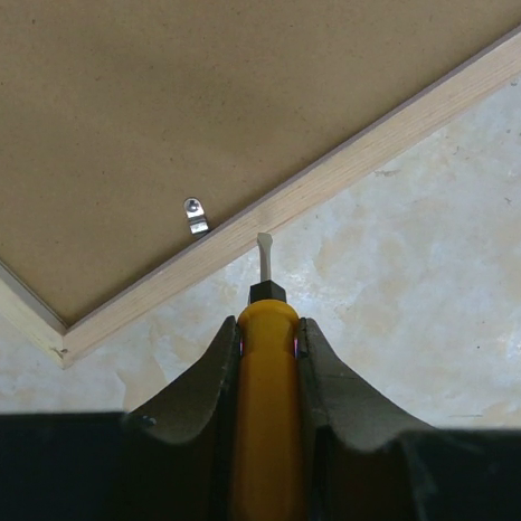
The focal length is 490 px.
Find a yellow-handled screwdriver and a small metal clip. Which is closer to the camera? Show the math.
Yellow-handled screwdriver: at (270, 511), depth ≈ 8.4 cm
Small metal clip: at (193, 207), depth ≈ 21.6 cm
Compare the depths: 8.4 < 21.6
Closer to the camera: yellow-handled screwdriver
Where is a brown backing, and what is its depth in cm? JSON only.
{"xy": [102, 109], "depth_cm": 19.6}
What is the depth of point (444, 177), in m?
0.220
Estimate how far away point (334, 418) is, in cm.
7.6
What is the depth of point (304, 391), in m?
0.091
